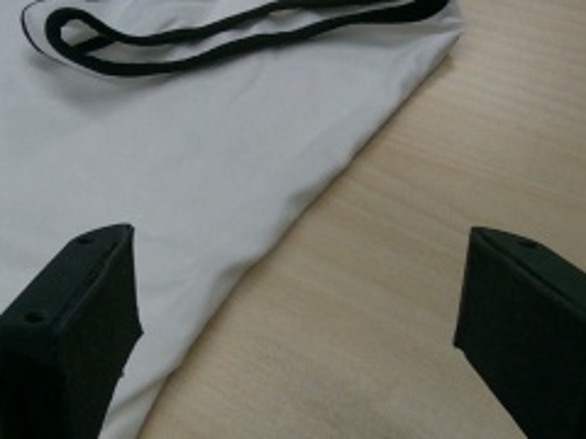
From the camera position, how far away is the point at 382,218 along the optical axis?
0.607 ft

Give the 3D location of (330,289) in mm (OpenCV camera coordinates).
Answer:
(12, 22, 169)

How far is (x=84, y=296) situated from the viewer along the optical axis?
7.2cm

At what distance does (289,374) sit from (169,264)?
0.174 ft

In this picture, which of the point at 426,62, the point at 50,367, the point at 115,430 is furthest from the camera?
the point at 426,62

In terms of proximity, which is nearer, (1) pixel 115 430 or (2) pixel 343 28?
(1) pixel 115 430

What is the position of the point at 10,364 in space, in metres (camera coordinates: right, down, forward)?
(-0.036, 0.019, 0.064)

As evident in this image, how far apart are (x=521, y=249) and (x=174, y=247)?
11.5 cm

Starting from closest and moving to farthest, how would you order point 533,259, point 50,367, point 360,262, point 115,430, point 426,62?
point 50,367, point 533,259, point 115,430, point 360,262, point 426,62

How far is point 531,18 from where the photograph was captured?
9.91 inches

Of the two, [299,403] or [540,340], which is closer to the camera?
[540,340]

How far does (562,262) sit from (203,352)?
4.04 inches

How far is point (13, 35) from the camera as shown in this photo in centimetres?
25.1

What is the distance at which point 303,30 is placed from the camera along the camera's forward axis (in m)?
0.24

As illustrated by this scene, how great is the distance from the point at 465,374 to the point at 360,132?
9.6 cm

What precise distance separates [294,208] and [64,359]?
126 millimetres

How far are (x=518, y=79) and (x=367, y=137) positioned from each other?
73 millimetres

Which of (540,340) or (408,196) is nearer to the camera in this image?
(540,340)

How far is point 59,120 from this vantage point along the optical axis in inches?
8.38

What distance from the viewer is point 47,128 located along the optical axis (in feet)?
0.69

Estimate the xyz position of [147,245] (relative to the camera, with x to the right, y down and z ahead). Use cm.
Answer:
(-4.9, 0.9, 17.6)

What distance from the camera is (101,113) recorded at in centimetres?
21.5

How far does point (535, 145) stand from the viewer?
0.20 m
